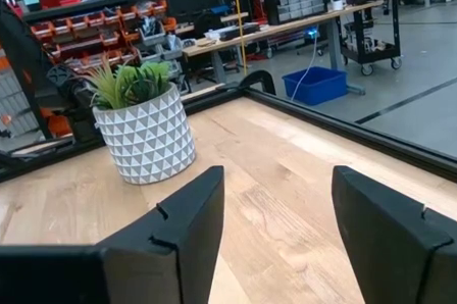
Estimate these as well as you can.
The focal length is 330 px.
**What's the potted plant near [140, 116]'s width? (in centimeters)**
12.1 cm

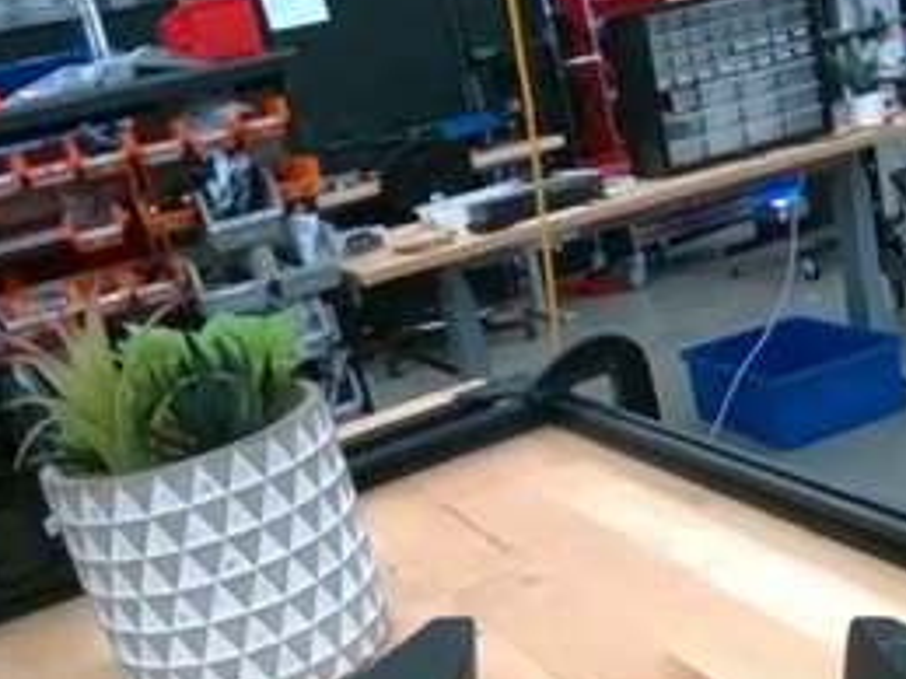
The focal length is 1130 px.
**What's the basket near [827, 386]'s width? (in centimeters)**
53.5 cm

